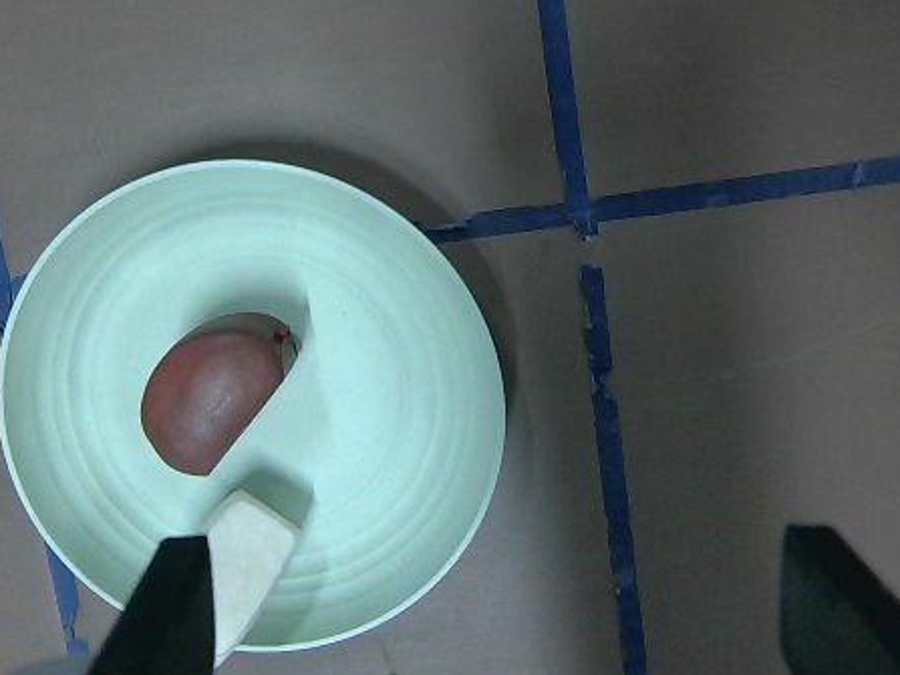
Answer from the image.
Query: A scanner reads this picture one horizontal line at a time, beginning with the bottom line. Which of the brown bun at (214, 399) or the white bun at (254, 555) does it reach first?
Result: The white bun.
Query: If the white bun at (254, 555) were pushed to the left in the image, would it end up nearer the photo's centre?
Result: No.
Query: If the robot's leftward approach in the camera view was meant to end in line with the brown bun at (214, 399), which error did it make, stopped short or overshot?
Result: Stopped short.
